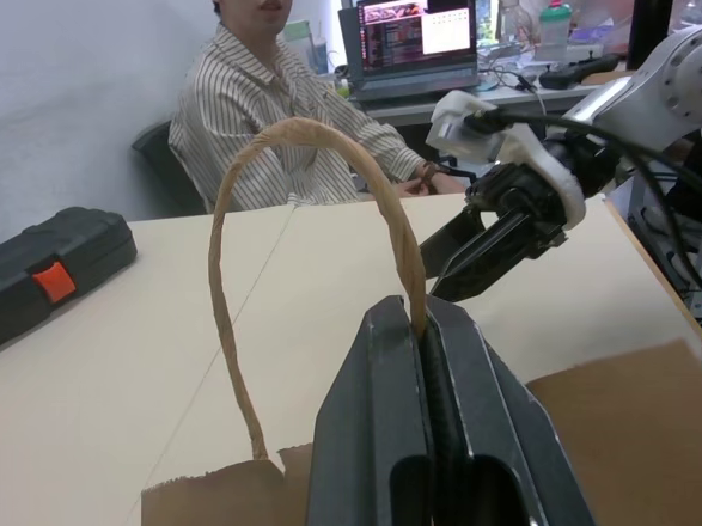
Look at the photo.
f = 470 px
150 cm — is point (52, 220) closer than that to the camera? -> Yes
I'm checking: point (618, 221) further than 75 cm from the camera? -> No
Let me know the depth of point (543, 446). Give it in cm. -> Roughly 6.0 cm from the viewpoint.
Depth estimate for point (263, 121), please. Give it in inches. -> It's roughly 40.9 in from the lens.
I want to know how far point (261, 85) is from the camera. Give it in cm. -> It's 103.3 cm away.
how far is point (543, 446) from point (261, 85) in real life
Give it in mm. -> approx 1078 mm
